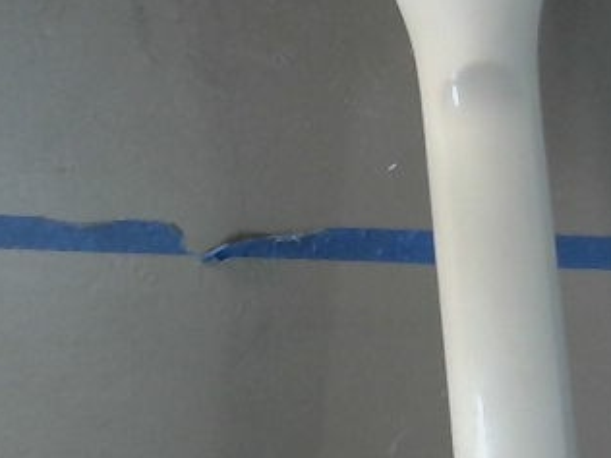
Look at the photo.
Query: Answer this for the image: pixel column 439, row 24 closer to the camera than pixel column 0, row 306?
[A] No
[B] Yes
Result: B
Query: What's the range from the camera to pixel column 4, row 12?
[A] 32.6 centimetres
[B] 23.1 centimetres
Result: B
Query: Which is farther from the spot the photo was taken from, pixel column 492, row 257 or pixel column 149, row 333?
[A] pixel column 149, row 333
[B] pixel column 492, row 257
Result: A
Query: Using depth, how far is pixel column 87, row 188 from pixel column 0, row 306?
[A] 4.6 centimetres
[B] 2.2 centimetres
[C] 1.0 centimetres
[D] 0.5 centimetres
Result: A
